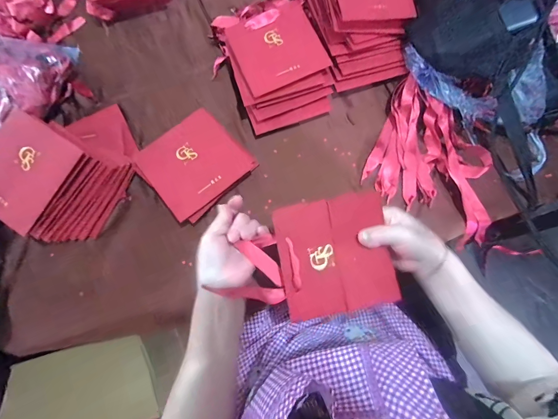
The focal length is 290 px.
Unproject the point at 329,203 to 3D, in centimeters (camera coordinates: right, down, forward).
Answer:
(6.5, -0.8, 36.4)

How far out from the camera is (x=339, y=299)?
0.351 meters

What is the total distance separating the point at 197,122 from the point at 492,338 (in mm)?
510

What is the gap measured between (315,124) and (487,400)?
1.383ft

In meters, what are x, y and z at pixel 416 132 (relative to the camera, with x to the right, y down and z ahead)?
(0.237, -0.132, 0.484)

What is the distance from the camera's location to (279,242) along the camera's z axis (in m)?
0.352

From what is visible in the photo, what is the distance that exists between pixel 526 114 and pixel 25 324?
816mm

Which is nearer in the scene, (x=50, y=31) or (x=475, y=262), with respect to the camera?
(x=50, y=31)

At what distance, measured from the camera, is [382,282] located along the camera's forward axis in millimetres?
359

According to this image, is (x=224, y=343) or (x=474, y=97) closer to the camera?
(x=224, y=343)

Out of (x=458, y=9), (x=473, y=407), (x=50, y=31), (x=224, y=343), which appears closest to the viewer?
(x=473, y=407)

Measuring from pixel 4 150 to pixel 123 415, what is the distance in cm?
80.8

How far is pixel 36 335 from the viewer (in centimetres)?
42.7

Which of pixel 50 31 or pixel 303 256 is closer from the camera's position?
pixel 303 256

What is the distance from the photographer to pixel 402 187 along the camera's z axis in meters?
0.468

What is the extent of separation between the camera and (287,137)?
498mm

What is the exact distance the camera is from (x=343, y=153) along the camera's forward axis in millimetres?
486

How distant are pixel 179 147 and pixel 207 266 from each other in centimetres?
21.5

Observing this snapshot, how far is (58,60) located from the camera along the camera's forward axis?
497 mm

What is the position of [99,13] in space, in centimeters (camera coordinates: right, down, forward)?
(-34.3, -37.6, 55.0)

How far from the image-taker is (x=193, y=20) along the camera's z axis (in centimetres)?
56.8

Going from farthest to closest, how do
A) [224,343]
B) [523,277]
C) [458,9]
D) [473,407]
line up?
[523,277]
[458,9]
[224,343]
[473,407]

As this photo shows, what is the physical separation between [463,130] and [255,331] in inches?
18.77
